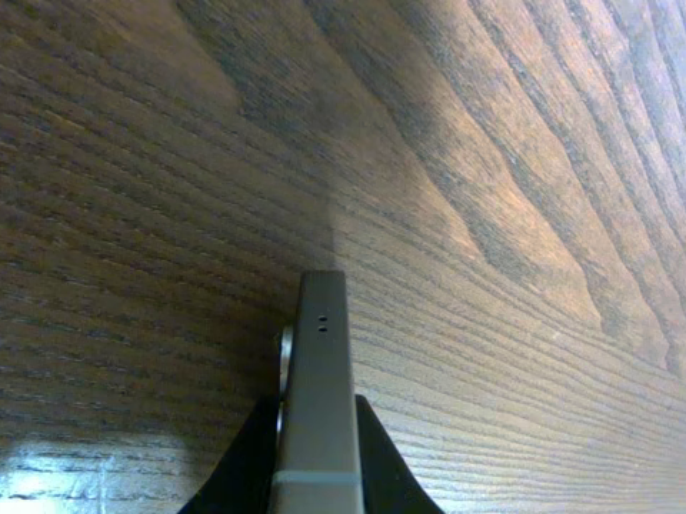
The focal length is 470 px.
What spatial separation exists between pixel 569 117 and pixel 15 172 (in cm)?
12.6

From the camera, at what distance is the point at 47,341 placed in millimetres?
69

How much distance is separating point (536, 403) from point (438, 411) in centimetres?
5.4

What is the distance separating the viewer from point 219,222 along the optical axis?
0.079m

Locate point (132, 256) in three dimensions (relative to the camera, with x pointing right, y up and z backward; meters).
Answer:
(-0.034, 0.000, -0.073)

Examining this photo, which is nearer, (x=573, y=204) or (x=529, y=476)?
(x=573, y=204)

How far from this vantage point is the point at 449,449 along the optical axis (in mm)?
147

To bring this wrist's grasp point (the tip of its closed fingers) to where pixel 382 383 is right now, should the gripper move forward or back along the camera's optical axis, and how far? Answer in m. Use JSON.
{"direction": "forward", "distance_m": 0.023}

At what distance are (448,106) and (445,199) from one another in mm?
21

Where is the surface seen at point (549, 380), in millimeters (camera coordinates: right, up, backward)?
(74, -44, -170)

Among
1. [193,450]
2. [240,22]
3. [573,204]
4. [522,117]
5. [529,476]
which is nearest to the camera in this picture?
[240,22]

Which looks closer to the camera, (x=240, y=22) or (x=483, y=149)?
(x=240, y=22)

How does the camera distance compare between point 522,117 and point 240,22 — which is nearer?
point 240,22

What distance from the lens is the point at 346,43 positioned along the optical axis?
0.082 metres

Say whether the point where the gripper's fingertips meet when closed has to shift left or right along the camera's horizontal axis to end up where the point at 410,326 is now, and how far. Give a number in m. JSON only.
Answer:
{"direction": "right", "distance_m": 0.023}

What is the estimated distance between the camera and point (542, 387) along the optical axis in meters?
0.169

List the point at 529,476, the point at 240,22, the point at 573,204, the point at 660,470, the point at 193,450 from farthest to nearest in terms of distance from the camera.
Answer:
the point at 660,470 > the point at 529,476 > the point at 573,204 > the point at 193,450 > the point at 240,22

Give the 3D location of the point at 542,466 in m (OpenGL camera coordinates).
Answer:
(0.081, -0.085, -0.192)

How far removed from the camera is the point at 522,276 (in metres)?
0.138

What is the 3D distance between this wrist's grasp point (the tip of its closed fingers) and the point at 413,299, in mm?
39

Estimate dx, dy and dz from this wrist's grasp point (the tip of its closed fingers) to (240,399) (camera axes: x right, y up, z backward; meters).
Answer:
(-0.015, 0.004, 0.000)

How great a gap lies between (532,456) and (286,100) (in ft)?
0.552

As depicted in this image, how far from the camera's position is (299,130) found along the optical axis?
8.2 cm

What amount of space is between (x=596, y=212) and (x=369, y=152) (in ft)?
0.308

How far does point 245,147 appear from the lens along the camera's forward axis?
0.255ft

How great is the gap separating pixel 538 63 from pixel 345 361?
9.0 centimetres

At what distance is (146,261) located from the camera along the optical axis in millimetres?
74
